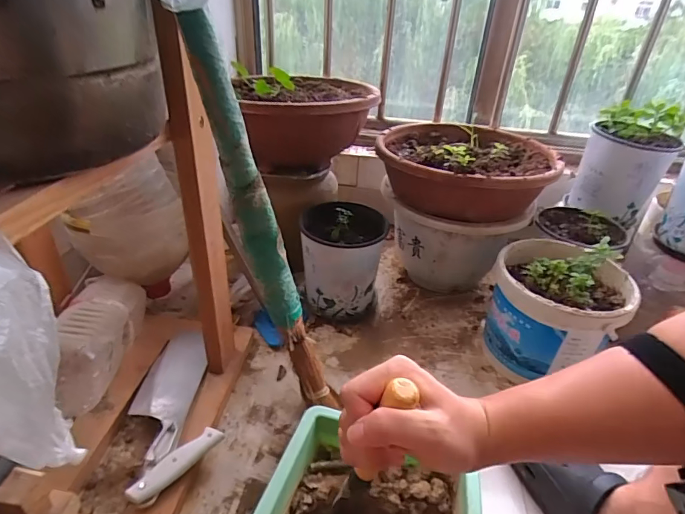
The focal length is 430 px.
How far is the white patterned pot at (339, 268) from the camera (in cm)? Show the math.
Endpoints: (341, 201), (341, 320)
True span ~ 22.2 cm
Span in the image = 320 - 201 = 119 px
Distance = focal length * true span / span in the image = 430 * 22.2 / 119 = 80.2 cm
